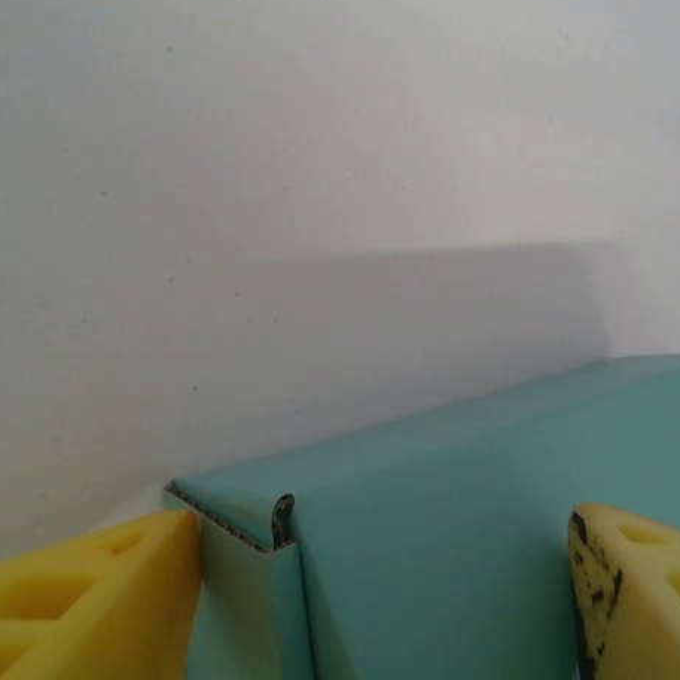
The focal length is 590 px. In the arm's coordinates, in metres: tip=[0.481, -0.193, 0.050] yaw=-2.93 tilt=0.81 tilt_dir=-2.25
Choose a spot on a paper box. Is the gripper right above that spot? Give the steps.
Paper box: at (527, 518)
Where the gripper would land: (384, 539)
Error right in the picture ≈ 0.020 m
Error up in the picture ≈ 0.002 m
Picture right, in the arm's axes = (cos(yaw), sin(yaw)) = (cos(-2.93), sin(-2.93)) = (-0.978, -0.210)
Picture up, in the arm's axes = (-sin(yaw), cos(yaw)) = (0.210, -0.978)
Move = error right · picture right + error up · picture up = 0.020 · (-0.978, -0.210) + 0.002 · (0.210, -0.978) = (-0.019, -0.006) m
Goal = tip + move = (0.481, -0.193) + (-0.019, -0.006) = (0.462, -0.199) m
Distance to move = √((-0.019)² + (-0.006)²) = 0.01992 m
Lined up (within 0.02 m)? 0.01992 < 0.02, so yes
